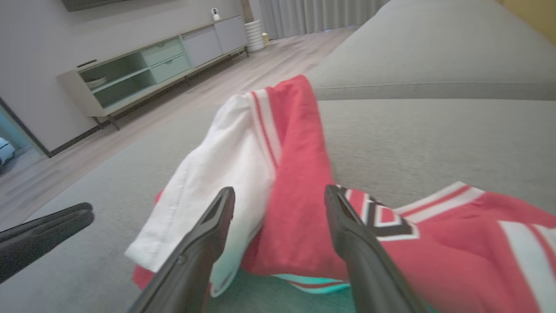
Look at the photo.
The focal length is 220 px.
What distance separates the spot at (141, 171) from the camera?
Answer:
The depth of the spot at (141, 171) is 32.2 centimetres.
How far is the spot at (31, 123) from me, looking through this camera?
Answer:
From the lens, the spot at (31, 123) is about 158.9 centimetres away.
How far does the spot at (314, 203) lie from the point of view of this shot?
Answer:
The spot at (314, 203) sits 11.9 centimetres from the camera.
